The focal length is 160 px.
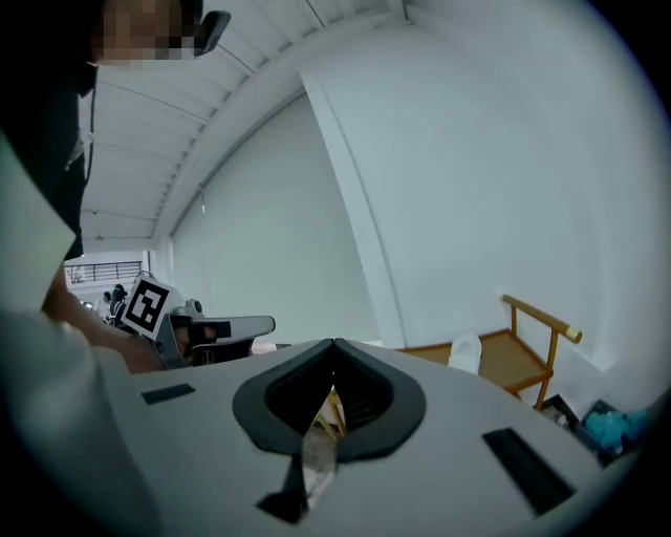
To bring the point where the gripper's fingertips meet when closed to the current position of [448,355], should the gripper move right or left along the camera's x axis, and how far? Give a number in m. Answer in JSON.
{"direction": "right", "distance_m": 0.390}

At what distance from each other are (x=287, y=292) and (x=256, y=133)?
1.374 m

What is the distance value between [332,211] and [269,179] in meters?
0.575

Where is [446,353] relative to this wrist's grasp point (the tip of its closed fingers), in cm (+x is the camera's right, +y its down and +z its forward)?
(38.7, 25.8, 33.5)

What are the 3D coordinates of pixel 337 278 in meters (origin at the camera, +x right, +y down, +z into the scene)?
(0.005, 0.080, 0.888)

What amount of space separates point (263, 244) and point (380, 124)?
1.011m

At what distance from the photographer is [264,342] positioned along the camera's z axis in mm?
1179

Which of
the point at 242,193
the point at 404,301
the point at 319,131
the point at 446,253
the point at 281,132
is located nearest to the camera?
the point at 446,253

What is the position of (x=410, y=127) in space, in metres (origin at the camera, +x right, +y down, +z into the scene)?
(0.318, -0.587, 0.518)

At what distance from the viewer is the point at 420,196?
0.542 meters

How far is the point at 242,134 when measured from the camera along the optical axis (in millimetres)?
1099

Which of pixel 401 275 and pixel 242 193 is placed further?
pixel 242 193

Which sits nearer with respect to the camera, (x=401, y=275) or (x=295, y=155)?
(x=401, y=275)

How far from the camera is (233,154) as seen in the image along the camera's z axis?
1189 millimetres

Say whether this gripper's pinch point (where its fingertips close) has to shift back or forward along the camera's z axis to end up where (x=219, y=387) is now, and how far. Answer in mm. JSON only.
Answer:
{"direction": "back", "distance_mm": 68}

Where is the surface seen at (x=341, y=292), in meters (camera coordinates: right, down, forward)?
(0.029, 0.157, 0.886)

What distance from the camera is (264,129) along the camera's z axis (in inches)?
40.37

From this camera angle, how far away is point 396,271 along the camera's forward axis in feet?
1.971

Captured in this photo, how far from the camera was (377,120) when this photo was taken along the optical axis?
56.7 cm

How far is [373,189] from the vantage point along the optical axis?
2.006ft

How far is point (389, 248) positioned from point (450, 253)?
9.19 inches

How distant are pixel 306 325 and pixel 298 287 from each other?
0.256 meters

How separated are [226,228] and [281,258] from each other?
0.723 meters

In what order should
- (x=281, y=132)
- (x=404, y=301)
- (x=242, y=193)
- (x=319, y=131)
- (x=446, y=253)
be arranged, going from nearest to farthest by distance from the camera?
1. (x=446, y=253)
2. (x=404, y=301)
3. (x=319, y=131)
4. (x=281, y=132)
5. (x=242, y=193)

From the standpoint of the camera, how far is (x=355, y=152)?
0.624 meters

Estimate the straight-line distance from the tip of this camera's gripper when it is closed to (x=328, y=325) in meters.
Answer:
0.885

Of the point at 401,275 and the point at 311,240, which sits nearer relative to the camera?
the point at 401,275
